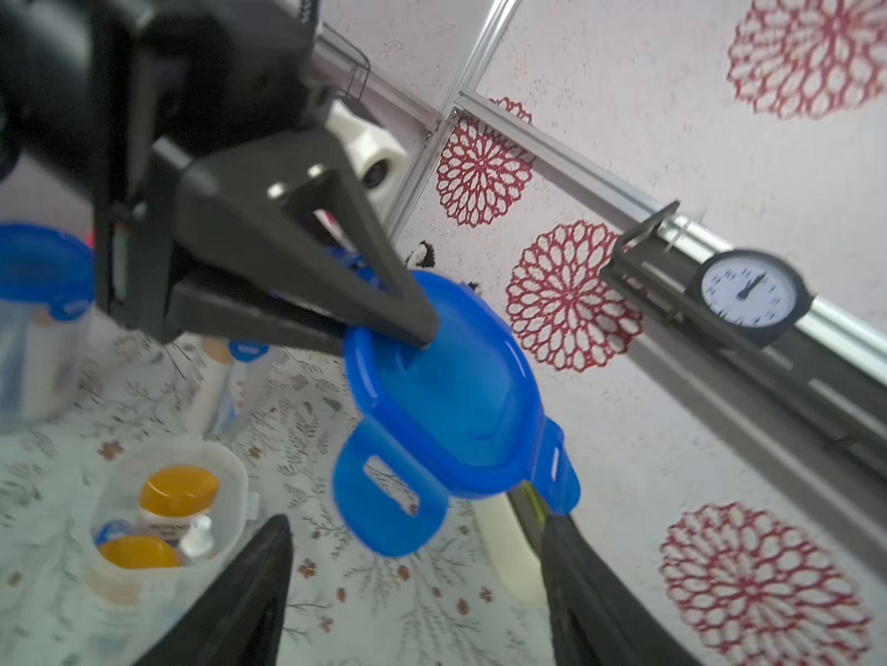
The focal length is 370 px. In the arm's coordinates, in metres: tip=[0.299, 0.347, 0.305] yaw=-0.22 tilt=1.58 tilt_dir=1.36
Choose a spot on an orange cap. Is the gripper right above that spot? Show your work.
Orange cap: at (179, 491)
Where the gripper would land: (419, 538)
Gap right in the picture ≈ -0.089 m
Gap up in the picture ≈ 0.102 m
Picture right, in the arm's axes = (cos(yaw), sin(yaw)) = (cos(-0.22), sin(-0.22)) = (0.976, -0.218)
Picture up, in the arm's axes = (-sin(yaw), cos(yaw)) = (0.218, 0.976)
Move = gap right × picture right + gap up × picture up = -0.089 × (0.976, -0.218) + 0.102 × (0.218, 0.976) = (-0.065, 0.119) m
Target = tip + move = (0.299, 0.347) + (-0.065, 0.119) = (0.234, 0.466) m
Distance to move = √((-0.065)² + 0.119²) = 0.136 m
Lined up (within 0.02 m)? 0.136 ≥ 0.02, so no
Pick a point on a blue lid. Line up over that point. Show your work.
Blue lid: at (20, 262)
Where the gripper would land: (419, 538)
Gap right in the picture ≈ -0.262 m
Gap up in the picture ≈ 0.192 m
Picture right, in the arm's axes = (cos(yaw), sin(yaw)) = (cos(-0.22), sin(-0.22)) = (0.976, -0.218)
Picture up, in the arm's axes = (-sin(yaw), cos(yaw)) = (0.218, 0.976)
Move = gap right × picture right + gap up × picture up = -0.262 × (0.976, -0.218) + 0.192 × (0.218, 0.976) = (-0.214, 0.245) m
Target = tip + move = (0.299, 0.347) + (-0.214, 0.245) = (0.085, 0.592) m
Distance to move = √((-0.214)² + 0.245²) = 0.325 m
Lined up to begin with (within 0.02 m)? 0.325 ≥ 0.02, so no
